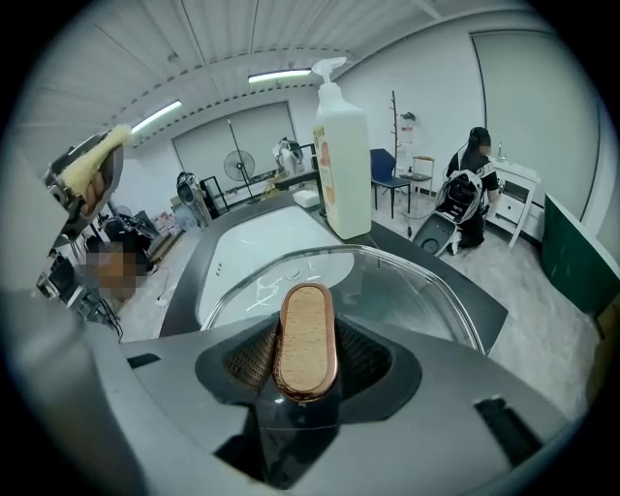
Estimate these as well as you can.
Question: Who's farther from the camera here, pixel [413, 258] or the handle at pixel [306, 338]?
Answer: Pixel [413, 258] is deeper.

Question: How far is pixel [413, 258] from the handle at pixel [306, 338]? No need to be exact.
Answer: Roughly 0.2 meters.

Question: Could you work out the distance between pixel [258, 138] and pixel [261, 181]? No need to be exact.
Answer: It's about 1.3 meters.

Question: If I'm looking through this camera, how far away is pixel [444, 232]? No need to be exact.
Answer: The depth is 1.0 meters.

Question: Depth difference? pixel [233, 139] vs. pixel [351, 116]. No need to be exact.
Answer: Pixel [233, 139] is farther by 3.1 meters.

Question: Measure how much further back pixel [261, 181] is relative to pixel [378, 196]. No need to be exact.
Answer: Roughly 1.8 meters.

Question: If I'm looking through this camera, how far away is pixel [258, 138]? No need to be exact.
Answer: That's 3.5 meters.

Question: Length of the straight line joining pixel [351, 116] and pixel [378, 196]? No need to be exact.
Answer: My estimate is 2.5 meters.

